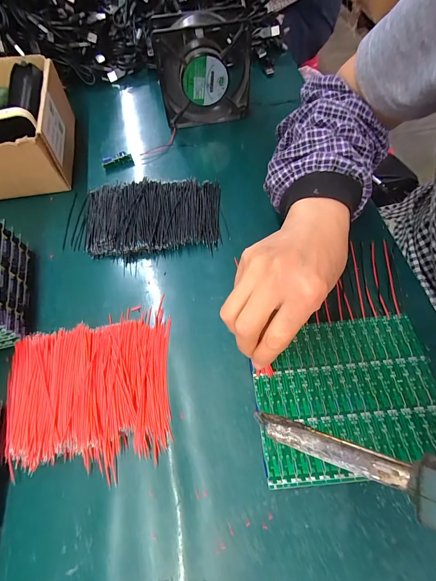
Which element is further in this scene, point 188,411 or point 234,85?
point 234,85

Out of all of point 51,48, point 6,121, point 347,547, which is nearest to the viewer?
point 347,547

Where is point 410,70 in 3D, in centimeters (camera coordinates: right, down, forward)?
(16.7, -19.2, 25.7)

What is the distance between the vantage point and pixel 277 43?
507 millimetres

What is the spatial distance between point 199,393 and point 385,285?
218mm

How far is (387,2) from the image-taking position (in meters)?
1.45

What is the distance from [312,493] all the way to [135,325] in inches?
8.18

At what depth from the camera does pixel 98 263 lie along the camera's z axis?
0.34m

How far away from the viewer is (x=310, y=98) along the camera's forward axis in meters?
0.33

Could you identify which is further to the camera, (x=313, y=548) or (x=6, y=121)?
(x=6, y=121)

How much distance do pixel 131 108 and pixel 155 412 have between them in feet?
2.10

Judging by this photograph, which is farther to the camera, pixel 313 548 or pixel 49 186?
pixel 49 186

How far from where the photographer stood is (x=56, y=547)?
22.3 cm

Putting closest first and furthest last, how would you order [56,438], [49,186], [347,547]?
[347,547]
[56,438]
[49,186]

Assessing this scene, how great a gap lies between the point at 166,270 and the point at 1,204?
24.9cm

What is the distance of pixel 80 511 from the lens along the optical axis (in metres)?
0.23

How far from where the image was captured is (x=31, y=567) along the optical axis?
0.22 meters

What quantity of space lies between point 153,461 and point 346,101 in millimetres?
390

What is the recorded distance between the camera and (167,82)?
1.311ft

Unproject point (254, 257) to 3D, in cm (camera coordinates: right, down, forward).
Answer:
(2.9, -2.5, 22.9)

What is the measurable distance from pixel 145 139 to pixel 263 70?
0.23m

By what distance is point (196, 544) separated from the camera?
8.61 inches

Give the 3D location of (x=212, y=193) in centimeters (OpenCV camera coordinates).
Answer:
(-0.7, -12.4, 37.7)
